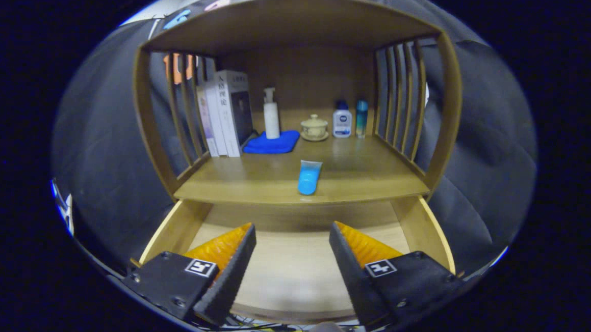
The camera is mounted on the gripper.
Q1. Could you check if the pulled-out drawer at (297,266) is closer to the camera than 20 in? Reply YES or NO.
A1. YES

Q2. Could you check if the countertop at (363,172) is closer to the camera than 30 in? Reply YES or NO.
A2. YES

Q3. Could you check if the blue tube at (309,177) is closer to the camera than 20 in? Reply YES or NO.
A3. YES

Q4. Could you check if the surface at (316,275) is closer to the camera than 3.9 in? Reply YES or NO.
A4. NO

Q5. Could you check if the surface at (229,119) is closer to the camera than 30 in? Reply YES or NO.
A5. YES

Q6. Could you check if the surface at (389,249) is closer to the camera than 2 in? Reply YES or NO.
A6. NO

